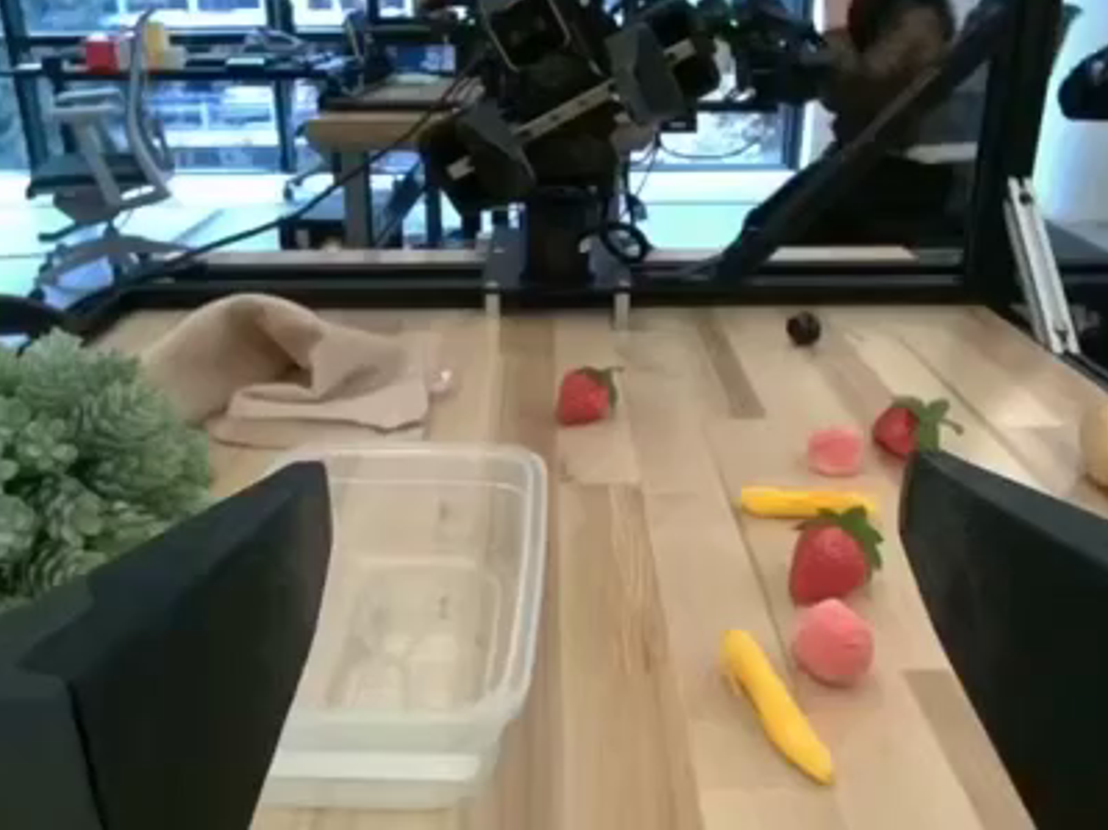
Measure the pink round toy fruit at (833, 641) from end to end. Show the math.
True span ≈ 2.8 cm
Endpoints: (806, 669), (859, 616)
Apparent span = √((859 − 806)² + (669 − 616)²) = 75 px
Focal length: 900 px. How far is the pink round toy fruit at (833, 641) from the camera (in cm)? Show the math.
Distance = focal length × true span ÷ apparent span = 900 × 2.8 ÷ 75 = 33.6 cm
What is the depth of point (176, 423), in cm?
32.6
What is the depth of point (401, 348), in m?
0.613
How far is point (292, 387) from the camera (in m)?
0.546
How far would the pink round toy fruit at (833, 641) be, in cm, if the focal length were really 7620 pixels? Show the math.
Distance = focal length × true span ÷ apparent span = 7620 × 2.8 ÷ 75 = 284.5 cm
